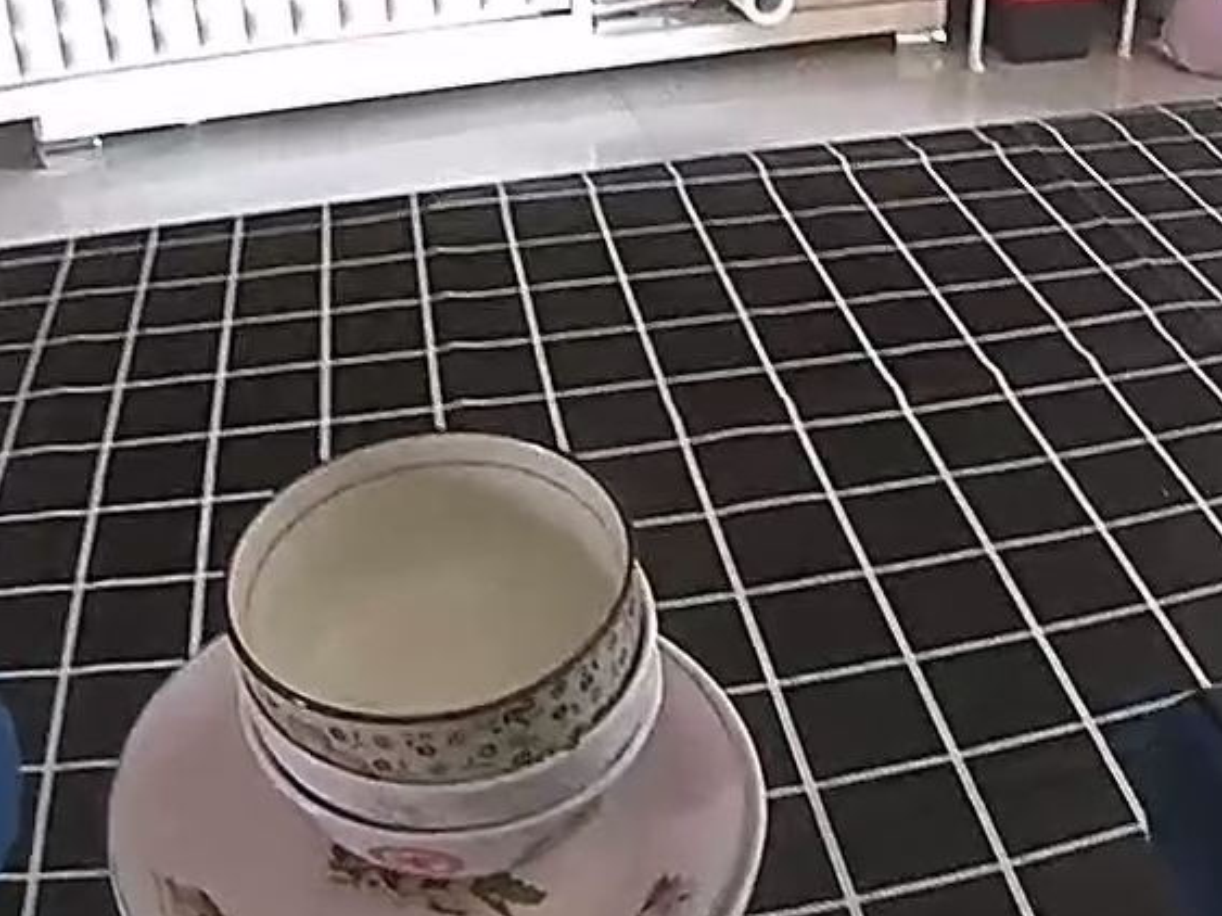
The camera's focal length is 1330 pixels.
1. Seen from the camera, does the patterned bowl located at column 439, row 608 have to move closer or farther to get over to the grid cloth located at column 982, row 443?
farther
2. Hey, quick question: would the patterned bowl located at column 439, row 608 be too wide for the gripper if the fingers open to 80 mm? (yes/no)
yes
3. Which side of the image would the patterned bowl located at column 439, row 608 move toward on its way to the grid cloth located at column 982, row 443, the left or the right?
right
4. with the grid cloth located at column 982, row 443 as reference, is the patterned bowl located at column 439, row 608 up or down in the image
down
